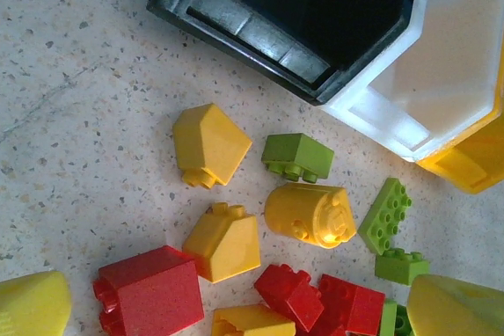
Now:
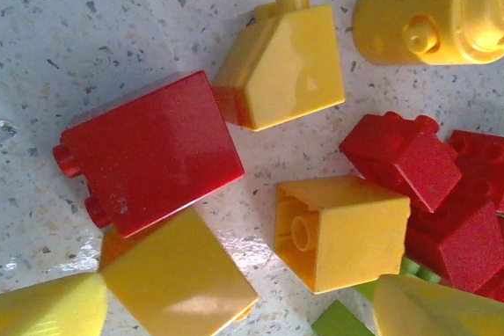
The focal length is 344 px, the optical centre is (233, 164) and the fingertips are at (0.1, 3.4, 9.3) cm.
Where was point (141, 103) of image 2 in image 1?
[155, 277]
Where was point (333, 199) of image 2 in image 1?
[251, 322]
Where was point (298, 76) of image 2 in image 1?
[237, 253]
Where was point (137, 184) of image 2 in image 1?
[146, 320]
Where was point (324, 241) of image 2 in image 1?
out of view
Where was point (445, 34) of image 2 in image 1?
[310, 233]
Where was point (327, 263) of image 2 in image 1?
out of view
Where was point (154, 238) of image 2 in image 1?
out of view
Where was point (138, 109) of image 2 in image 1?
[153, 280]
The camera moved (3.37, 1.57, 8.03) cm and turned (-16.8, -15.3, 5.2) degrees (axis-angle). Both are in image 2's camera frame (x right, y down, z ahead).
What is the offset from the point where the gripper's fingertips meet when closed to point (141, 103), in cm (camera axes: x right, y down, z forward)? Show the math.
Same point in image 1: (155, 277)
Lens distortion: small
Corrected for the turn = (155, 277) rotated by (16.8, 15.3, -5.2) degrees = (256, 173)
Disparity in x = 256 - 141 = 115 px
Pixels from centre = 256 - 233 = 23 px
Depth = (focal length * move right - pixels from centre * move ahead) / disparity = (344 * 3.37 - 23 * 8.03) / 115 = (1159.28 - 184.69) / 115 = 974.59 / 115 = 8.5 cm
Right of the camera = (x - centre x) * depth / focal length = (141 - 233) * 8.5 / 344 = -2.3 cm
Down from the camera = (y - centre y) * depth / focal length = (103 - 164) * 8.5 / 344 = -1.5 cm
From the fingertips = (right, down, depth) - fingertips = (-2.3, -1.5, 8.5) - (0.1, 3.4, 9.3) = (-2.4, -4.9, -0.8) cm
Between the fingers? no
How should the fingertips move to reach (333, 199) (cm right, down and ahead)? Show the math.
Same point in image 1: (251, 322)
Lens distortion: small
Corrected for the turn = (251, 322) rotated by (16.8, 15.3, -5.2) degrees = (351, 210)
Disparity in x = 351 - 333 = 18 px
Pixels from centre = 351 - 233 = 118 px
Depth = (focal length * move right - pixels from centre * move ahead) / disparity = (344 * 3.37 - 118 * 8.03) / 18 = (1159.28 - 947.54) / 18 = 211.74 / 18 = 11.8 cm
Right of the camera = (x - centre x) * depth / focal length = (333 - 233) * 11.8 / 344 = 3.4 cm
Down from the camera = (y - centre y) * depth / focal length = (199 - 164) * 11.8 / 344 = 1.2 cm
From the fingertips = (right, down, depth) - fingertips = (3.4, 1.2, 11.8) - (0.1, 3.4, 9.3) = (3.3, -2.2, 2.5) cm
Between the fingers? no
